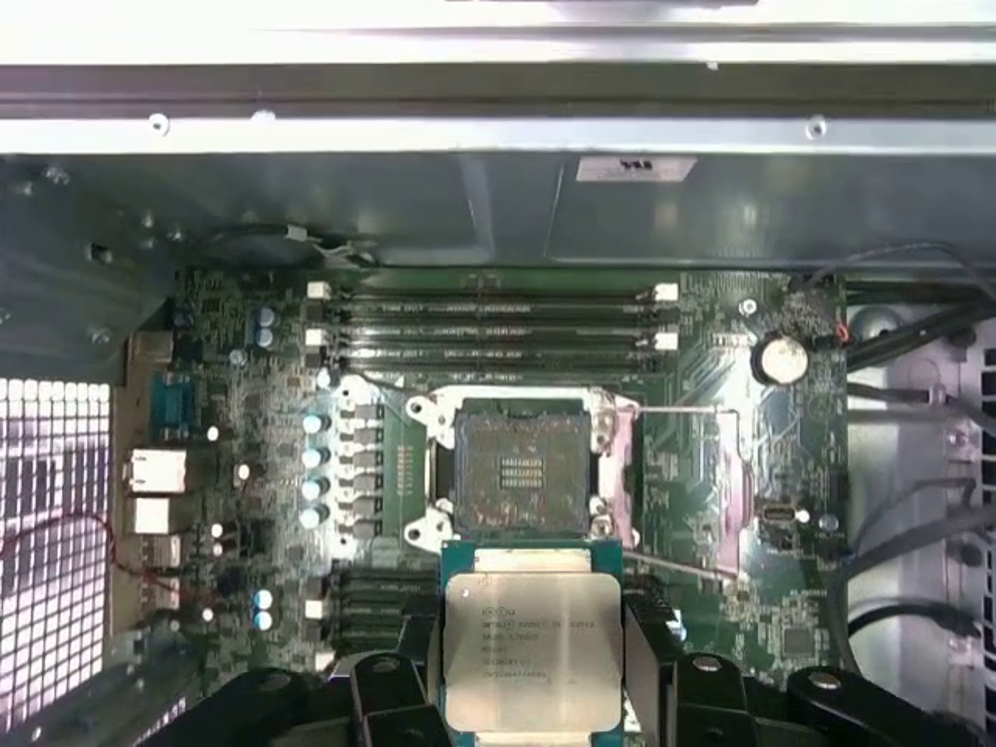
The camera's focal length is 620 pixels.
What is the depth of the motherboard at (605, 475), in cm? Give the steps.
True size ~ 28.4 cm
Edges: (203, 480), (846, 473)
Apparent size = sqrt((846 - 203)**2 + (480 - 473)**2) = 643 px
Depth = focal length * true size / apparent size = 620 * 28.4 / 643 = 27.4 cm
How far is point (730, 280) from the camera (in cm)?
27.6
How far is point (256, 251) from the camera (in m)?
0.257
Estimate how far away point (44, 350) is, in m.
0.199
